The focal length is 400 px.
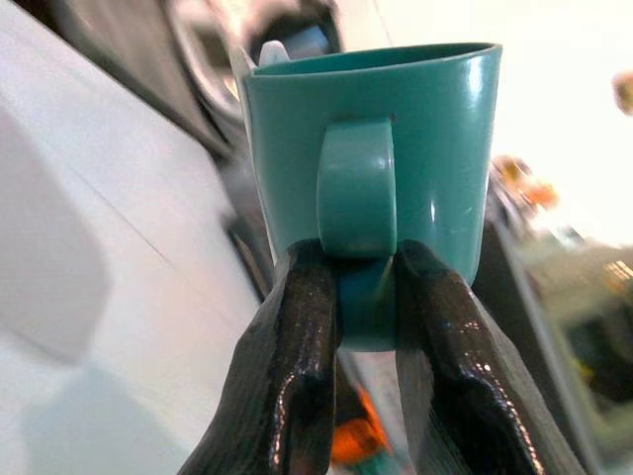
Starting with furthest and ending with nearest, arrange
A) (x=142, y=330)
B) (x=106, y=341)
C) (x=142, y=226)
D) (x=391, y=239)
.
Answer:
(x=142, y=226), (x=142, y=330), (x=106, y=341), (x=391, y=239)

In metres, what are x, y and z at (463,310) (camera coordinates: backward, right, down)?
(-0.067, 0.025, 0.013)

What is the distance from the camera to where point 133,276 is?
221 mm

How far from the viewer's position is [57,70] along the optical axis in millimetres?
243

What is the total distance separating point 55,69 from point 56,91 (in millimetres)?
22

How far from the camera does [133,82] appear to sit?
408mm

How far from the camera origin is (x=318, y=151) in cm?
10.1

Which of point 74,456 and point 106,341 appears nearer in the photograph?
point 74,456

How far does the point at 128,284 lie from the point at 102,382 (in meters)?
0.064

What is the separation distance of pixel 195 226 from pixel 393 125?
32.8 cm

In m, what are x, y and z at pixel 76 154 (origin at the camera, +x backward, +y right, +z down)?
(-0.218, -0.132, -0.043)

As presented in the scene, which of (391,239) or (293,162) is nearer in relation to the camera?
(391,239)

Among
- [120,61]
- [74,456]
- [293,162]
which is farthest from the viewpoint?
[120,61]

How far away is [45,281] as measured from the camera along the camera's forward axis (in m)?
0.152

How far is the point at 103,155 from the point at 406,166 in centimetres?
22.3

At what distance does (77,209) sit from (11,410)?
10.6 cm

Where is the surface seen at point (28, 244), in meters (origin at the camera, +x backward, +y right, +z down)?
(-0.151, -0.110, 0.005)

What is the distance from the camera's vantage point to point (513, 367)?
6.1 cm

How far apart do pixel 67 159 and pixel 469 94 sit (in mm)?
200

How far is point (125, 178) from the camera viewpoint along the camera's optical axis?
27.0cm

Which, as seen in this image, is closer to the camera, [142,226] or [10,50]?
[10,50]

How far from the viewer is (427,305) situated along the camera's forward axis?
69 mm

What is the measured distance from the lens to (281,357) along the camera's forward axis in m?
0.062
